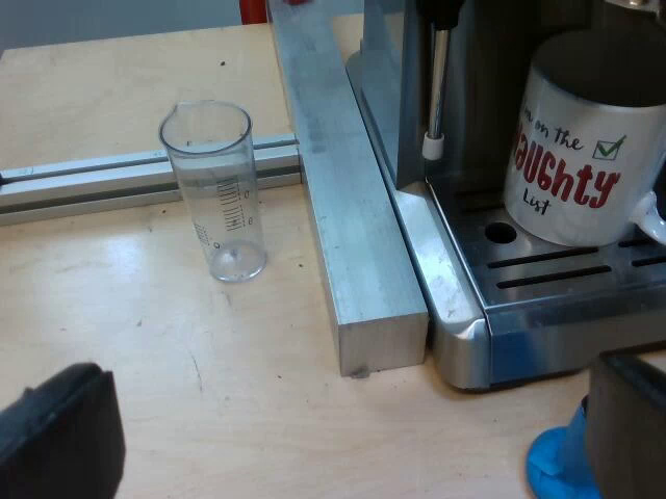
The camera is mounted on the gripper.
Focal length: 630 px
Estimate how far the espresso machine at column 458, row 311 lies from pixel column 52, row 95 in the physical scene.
0.451m
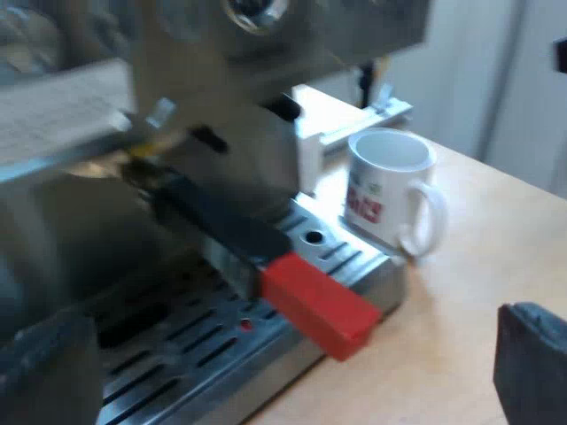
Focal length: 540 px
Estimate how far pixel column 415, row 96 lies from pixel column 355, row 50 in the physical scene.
1.277m
